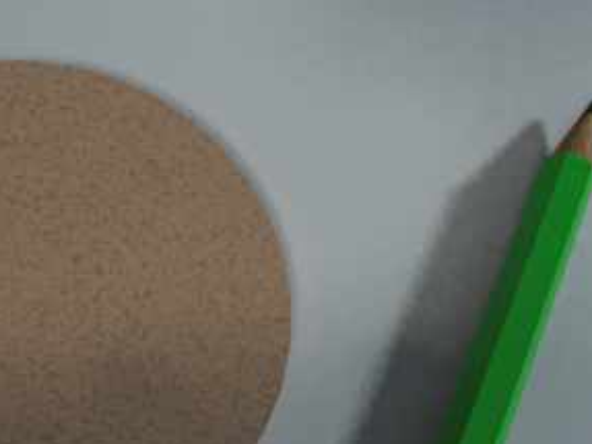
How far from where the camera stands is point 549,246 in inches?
7.29

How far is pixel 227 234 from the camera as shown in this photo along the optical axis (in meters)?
0.178

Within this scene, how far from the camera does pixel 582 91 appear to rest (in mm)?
216

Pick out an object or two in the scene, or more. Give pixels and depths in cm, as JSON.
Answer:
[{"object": "coaster", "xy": [3, 314], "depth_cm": 16.3}, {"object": "pencil", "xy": [502, 356], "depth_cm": 17.3}]

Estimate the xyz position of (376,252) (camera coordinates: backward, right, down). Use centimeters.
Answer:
(-18.8, 1.4, 0.6)

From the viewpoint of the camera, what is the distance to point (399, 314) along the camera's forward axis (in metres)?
0.184

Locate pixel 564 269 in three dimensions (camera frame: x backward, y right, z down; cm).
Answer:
(-18.9, 4.8, 0.8)

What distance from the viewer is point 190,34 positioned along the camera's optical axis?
20.1 cm

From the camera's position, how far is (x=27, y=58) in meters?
0.190

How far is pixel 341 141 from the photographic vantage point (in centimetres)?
19.7

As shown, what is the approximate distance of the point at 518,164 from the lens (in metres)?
0.204
